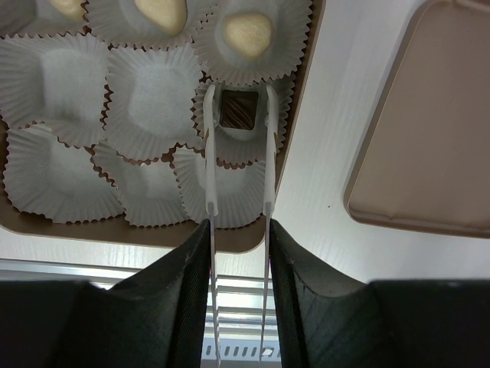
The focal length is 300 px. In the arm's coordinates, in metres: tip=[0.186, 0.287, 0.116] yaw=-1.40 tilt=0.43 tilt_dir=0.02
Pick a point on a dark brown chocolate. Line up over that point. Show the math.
Dark brown chocolate: at (239, 103)
Where the gripper would land: (233, 171)
Offset right in the picture ≈ 0.006 m
Offset up in the picture ≈ 0.044 m
Picture right, in the arm's axes = (cos(yaw), sin(yaw)) = (cos(-1.40), sin(-1.40)) = (0.170, -0.985)
Picture up, in the arm's axes = (-sin(yaw), cos(yaw)) = (0.985, 0.170)
Move = offset right × picture right + offset up × picture up = 0.006 × (0.170, -0.985) + 0.044 × (0.985, 0.170) = (0.044, 0.002) m
Target = tip + move = (0.186, 0.287) + (0.044, 0.002) = (0.230, 0.289) m
Distance to move = √(0.044² + 0.002²) = 0.044 m
Lined up before the move (within 0.02 m)? 0.044 ≥ 0.02, so no
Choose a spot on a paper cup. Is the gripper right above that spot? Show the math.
Paper cup: at (51, 77)
Where the gripper would land: (233, 171)
Offset right in the picture ≈ -0.123 m
Offset up in the picture ≈ 0.063 m
Picture right, in the arm's axes = (cos(yaw), sin(yaw)) = (cos(-1.40), sin(-1.40)) = (0.170, -0.985)
Picture up, in the arm's axes = (-sin(yaw), cos(yaw)) = (0.985, 0.170)
Move = offset right × picture right + offset up × picture up = -0.123 × (0.170, -0.985) + 0.063 × (0.985, 0.170) = (0.041, 0.132) m
Target = tip + move = (0.186, 0.287) + (0.041, 0.132) = (0.227, 0.419) m
Distance to move = √(0.041² + 0.132²) = 0.138 m
Lined up (within 0.02 m)? 0.138 ≥ 0.02, so no
